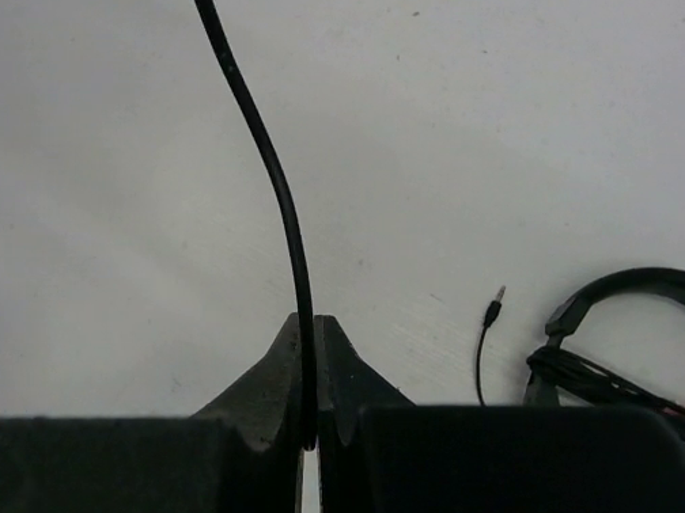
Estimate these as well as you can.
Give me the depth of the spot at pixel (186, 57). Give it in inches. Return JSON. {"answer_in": 18.7}
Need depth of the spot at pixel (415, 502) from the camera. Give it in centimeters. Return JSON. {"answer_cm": 3.1}
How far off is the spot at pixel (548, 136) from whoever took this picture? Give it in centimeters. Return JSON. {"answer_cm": 43.1}
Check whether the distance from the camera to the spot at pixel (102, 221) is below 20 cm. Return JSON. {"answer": false}
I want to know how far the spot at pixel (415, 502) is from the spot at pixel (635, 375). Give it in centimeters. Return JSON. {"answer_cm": 40.6}
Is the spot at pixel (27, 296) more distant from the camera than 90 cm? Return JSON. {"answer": false}
